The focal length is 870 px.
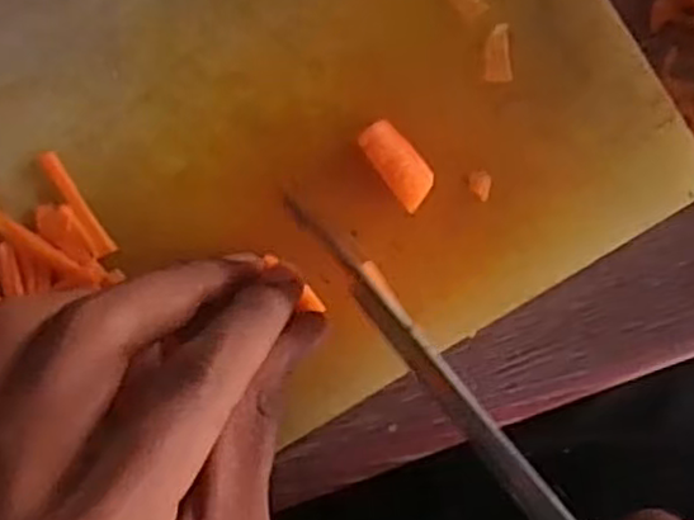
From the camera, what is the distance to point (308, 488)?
243 millimetres

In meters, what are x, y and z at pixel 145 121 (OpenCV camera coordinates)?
(-0.054, -0.037, 0.232)

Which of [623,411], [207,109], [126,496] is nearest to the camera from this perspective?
[126,496]

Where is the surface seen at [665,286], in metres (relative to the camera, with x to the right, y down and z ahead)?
(0.092, 0.007, 0.246)

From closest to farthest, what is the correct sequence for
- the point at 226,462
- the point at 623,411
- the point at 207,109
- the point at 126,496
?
the point at 126,496
the point at 226,462
the point at 207,109
the point at 623,411

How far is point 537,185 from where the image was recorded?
234 millimetres

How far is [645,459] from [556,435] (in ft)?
0.123

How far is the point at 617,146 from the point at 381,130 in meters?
0.066

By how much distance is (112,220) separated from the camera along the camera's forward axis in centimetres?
23.2

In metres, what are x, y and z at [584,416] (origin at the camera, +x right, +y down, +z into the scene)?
(0.098, 0.064, 0.355)

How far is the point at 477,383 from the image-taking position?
0.798 ft

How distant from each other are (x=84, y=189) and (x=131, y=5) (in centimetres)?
5.1

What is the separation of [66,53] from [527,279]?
137mm

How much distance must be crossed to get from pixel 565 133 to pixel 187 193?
10.3cm

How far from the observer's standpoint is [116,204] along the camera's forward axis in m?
0.232

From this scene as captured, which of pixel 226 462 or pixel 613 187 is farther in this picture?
pixel 613 187

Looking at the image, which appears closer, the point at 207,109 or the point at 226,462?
the point at 226,462

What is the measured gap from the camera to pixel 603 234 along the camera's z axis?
0.772ft

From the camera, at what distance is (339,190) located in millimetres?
234

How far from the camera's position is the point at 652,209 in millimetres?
236

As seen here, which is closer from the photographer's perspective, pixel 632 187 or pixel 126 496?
pixel 126 496

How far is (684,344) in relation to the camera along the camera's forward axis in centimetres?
24.6

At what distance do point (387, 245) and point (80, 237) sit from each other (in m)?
0.080
